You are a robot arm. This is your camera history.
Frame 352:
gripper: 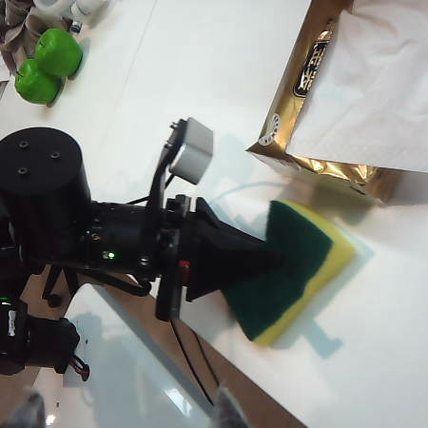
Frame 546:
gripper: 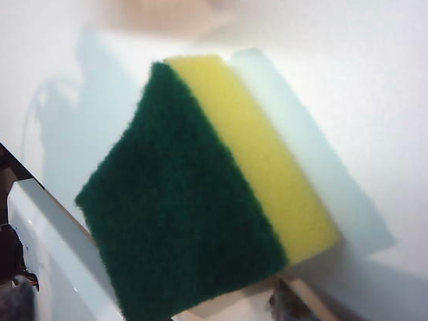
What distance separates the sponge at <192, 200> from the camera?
11.2 centimeters.

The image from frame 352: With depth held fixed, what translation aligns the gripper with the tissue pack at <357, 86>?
Right 12.1 centimeters / up 1.4 centimeters.

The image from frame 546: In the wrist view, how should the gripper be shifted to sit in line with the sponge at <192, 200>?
Right 1.0 centimeters / up 0.8 centimeters.

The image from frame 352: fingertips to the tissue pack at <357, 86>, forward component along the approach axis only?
22.1 centimeters.

